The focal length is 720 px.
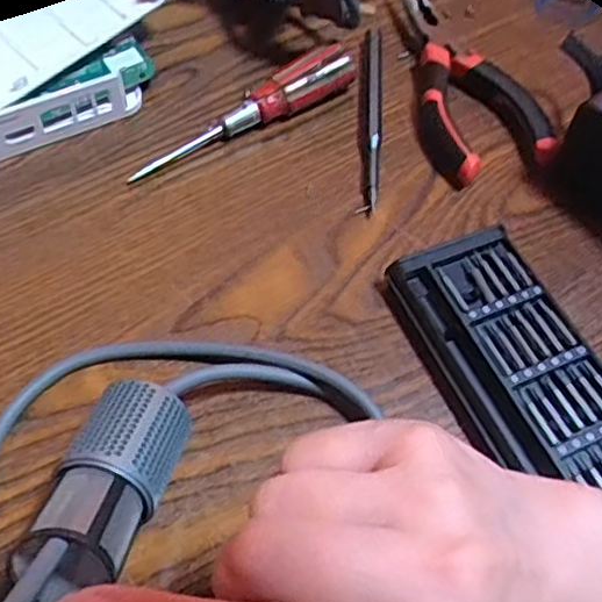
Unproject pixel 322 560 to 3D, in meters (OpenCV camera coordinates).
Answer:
(0.005, 0.055, 0.151)

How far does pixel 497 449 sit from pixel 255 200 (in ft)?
0.562

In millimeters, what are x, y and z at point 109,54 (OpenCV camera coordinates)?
(-106, -137, 404)

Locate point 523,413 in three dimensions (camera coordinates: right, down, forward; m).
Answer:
(0.093, 0.047, 0.298)

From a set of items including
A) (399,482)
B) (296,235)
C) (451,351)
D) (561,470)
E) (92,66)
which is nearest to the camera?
(399,482)

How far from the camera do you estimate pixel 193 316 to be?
0.335m

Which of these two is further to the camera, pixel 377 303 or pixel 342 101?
pixel 342 101

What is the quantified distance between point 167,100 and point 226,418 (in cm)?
19.5

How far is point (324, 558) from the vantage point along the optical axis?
0.151 m

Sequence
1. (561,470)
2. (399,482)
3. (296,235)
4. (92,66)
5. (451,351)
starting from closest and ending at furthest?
(399,482) → (561,470) → (451,351) → (296,235) → (92,66)

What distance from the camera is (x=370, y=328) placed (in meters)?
0.333

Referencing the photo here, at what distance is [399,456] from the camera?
0.172 m

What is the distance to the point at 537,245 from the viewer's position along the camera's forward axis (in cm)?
36.2

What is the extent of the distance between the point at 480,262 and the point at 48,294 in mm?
203

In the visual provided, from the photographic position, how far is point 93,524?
223 mm

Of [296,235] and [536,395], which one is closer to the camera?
[536,395]

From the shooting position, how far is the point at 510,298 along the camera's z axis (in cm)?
32.7

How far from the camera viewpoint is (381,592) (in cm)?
14.8

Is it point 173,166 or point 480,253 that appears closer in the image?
point 480,253

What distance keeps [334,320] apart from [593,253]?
0.136m

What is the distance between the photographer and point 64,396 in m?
0.311

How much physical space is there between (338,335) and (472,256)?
0.075 m

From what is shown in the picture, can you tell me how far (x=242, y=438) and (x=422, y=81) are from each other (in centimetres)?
23.3
